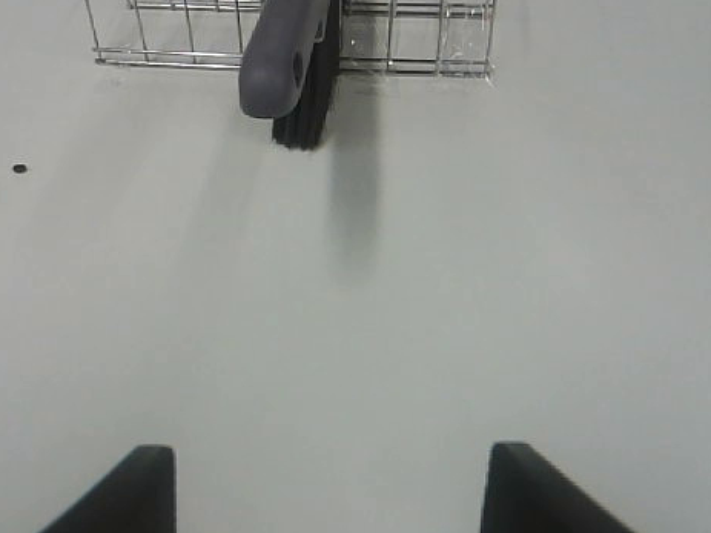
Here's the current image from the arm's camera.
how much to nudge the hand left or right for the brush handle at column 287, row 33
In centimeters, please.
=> For the brush handle at column 287, row 33: 1.3 centimeters left.
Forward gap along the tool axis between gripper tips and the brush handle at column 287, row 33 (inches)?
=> Around 11.0 inches forward.
